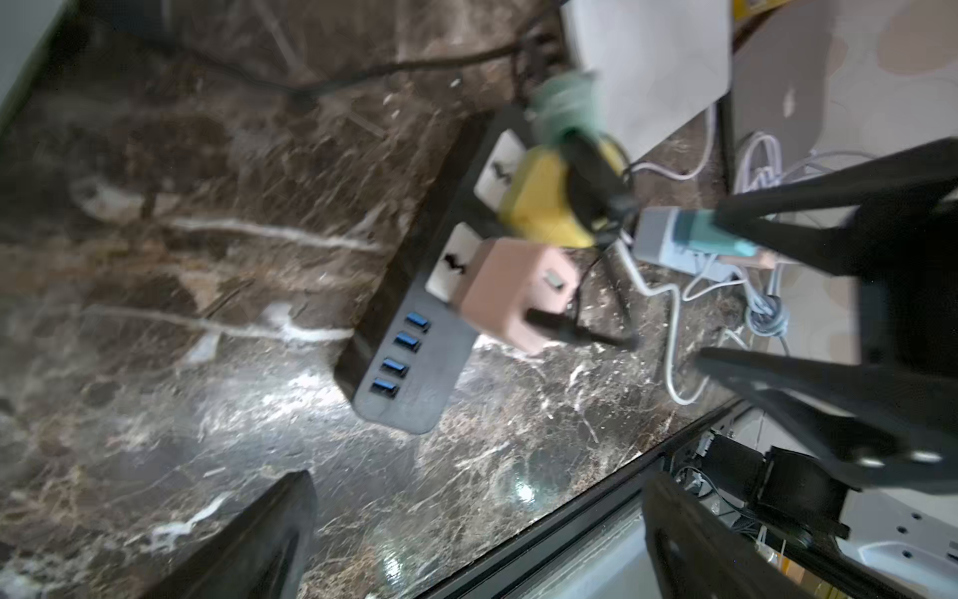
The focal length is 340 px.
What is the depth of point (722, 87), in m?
0.314
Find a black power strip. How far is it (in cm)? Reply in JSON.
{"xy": [404, 358], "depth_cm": 15.3}
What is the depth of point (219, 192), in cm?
12.9
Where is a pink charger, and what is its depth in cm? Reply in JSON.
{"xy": [520, 275], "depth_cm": 13.1}
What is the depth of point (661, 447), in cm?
40.5
